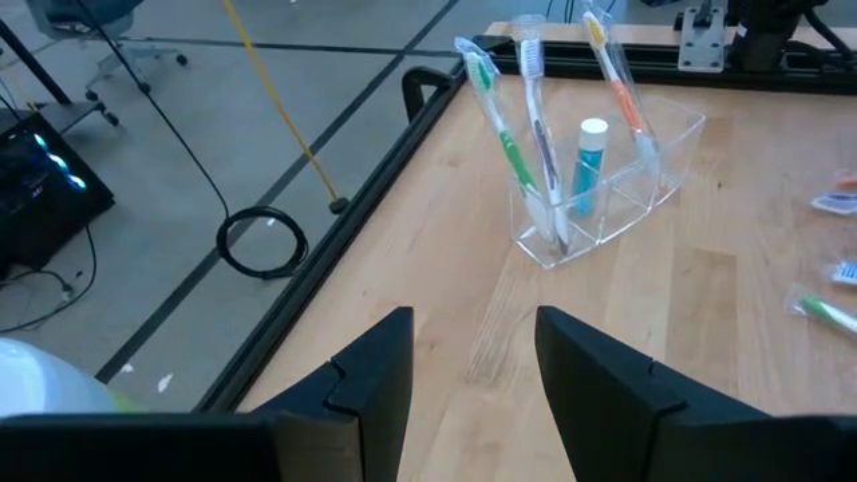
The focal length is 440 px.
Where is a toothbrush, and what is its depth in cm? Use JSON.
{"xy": [530, 58], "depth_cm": 33.0}
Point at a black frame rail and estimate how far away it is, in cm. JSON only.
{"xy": [569, 59], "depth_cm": 61.2}
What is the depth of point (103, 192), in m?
2.035
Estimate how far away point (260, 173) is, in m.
2.062
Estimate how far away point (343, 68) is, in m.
2.686
